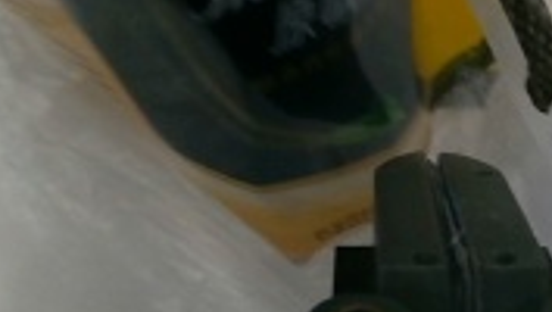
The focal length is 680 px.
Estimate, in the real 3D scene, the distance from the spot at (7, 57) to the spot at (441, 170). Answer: roughly 0.106 metres
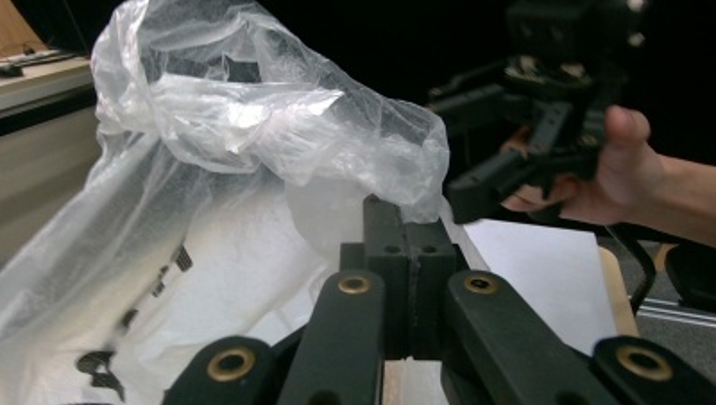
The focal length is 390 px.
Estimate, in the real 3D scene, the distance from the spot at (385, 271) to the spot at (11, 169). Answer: roughly 1.632 metres
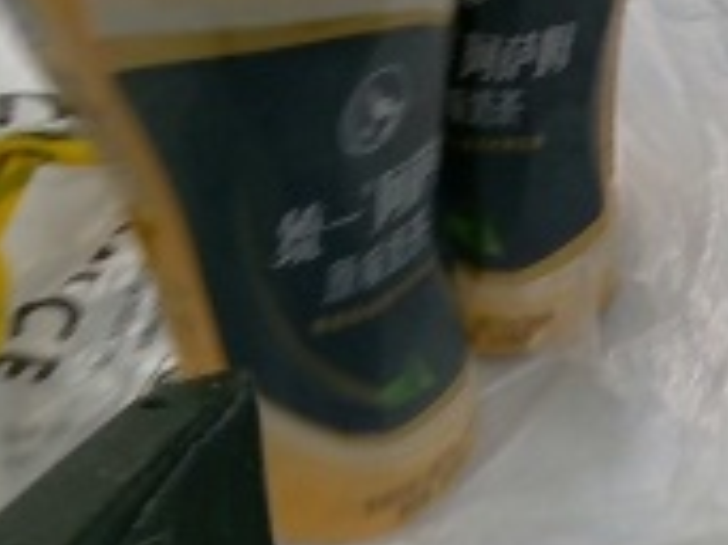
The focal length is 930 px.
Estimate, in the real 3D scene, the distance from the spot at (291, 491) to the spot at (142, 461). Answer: roughly 0.094 metres
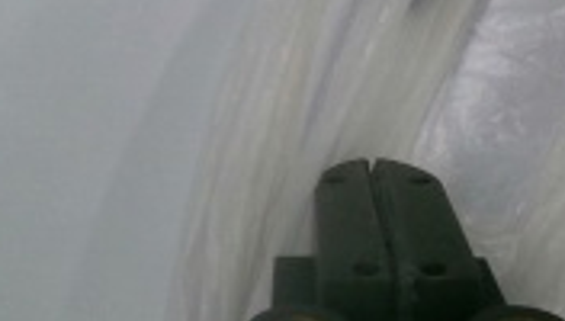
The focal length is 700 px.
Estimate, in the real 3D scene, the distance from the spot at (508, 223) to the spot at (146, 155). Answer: roughly 0.068 metres
